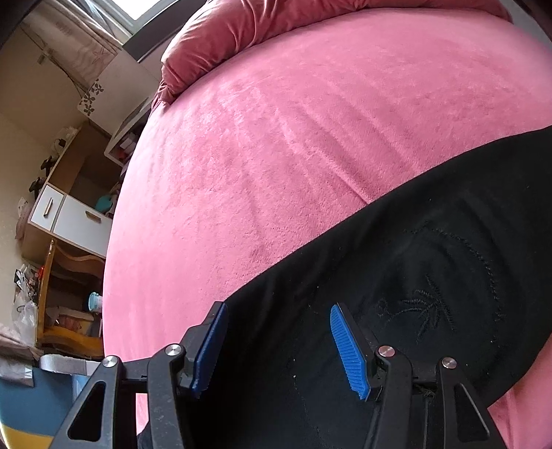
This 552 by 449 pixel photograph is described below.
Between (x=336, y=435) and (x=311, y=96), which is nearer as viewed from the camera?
(x=336, y=435)

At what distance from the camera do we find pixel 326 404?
0.11m

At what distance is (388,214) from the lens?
14.9 cm

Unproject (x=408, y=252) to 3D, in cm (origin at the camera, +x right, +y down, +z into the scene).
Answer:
(9.0, 1.7, 13.5)

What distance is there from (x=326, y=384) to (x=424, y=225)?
130 mm

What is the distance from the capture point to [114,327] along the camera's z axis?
28.8cm

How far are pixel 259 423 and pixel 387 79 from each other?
0.41 metres

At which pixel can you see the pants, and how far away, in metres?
(444, 283), 0.109 metres

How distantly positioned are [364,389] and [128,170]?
27.72 inches

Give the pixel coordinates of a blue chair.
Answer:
[23, 405]

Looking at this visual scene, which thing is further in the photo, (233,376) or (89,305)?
(89,305)

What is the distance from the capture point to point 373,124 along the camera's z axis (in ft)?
0.69

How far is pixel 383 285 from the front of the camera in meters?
0.13

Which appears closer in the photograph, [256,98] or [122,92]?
[256,98]

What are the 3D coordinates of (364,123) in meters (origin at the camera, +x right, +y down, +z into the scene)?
(0.096, -0.112, 0.217)

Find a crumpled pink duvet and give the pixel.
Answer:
[315,15]

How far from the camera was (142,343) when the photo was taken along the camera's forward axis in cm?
23.5

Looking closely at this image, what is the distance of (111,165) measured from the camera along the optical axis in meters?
1.52

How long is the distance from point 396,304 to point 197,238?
0.714 feet

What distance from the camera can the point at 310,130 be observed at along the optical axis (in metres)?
0.25
